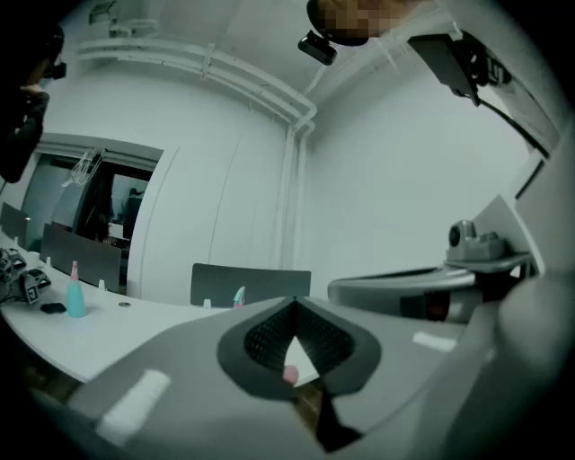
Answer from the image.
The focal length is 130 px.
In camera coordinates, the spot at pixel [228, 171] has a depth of one hundred four centimetres.
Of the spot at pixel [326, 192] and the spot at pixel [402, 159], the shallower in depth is the spot at pixel [402, 159].
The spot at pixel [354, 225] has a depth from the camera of one hundred six centimetres.
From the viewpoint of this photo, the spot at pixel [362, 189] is one hundred seven centimetres away.
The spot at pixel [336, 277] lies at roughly one hundred seven centimetres from the camera.
